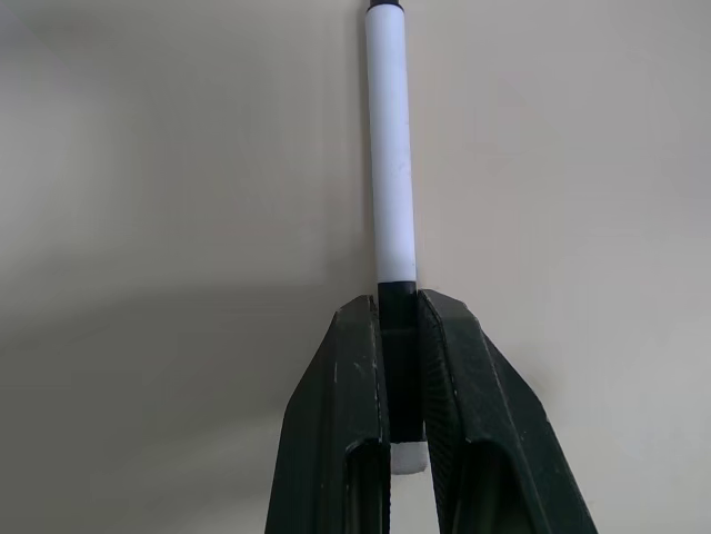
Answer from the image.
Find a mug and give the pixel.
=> Not visible
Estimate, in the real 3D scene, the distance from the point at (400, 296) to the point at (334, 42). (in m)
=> 0.065 m
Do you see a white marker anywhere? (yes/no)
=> Yes
